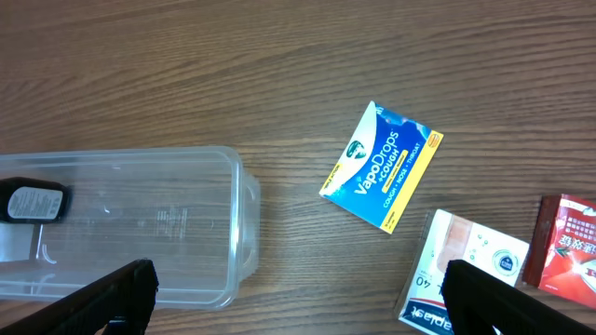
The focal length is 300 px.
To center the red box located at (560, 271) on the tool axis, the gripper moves 227 mm to the right and 118 mm down.
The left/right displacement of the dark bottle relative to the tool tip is 304 mm to the left.
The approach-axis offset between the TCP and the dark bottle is 225 mm.
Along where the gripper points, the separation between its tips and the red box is 127 mm.
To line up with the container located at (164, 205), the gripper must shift left.
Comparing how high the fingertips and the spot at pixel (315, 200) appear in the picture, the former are lower.
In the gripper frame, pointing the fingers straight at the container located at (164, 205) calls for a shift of 161 mm to the left and 124 mm down.
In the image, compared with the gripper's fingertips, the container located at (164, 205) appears higher.
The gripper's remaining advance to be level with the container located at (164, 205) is 241 mm.
